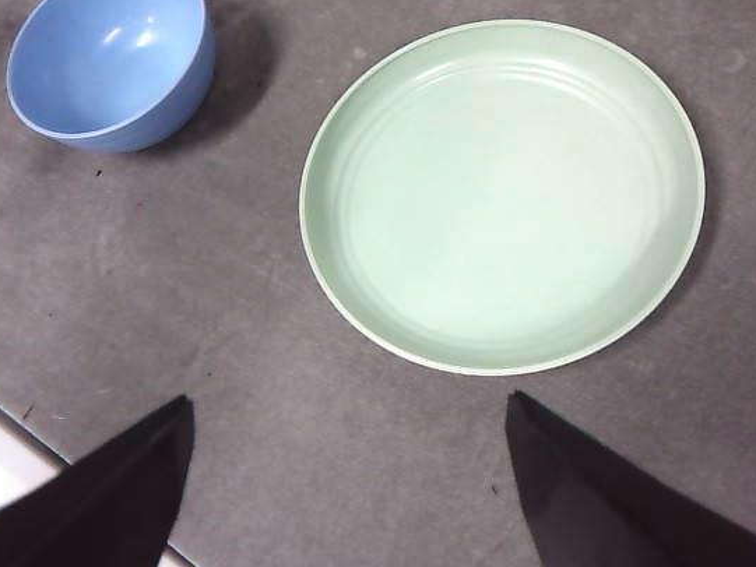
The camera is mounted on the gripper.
The off-center distance of the bowl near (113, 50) from the gripper centerline is 16.8 cm left.
The off-center distance of the empty plate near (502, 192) from the gripper centerline is 8.4 cm right.
The axial distance from the jaws to the bowl is 37.1 cm.
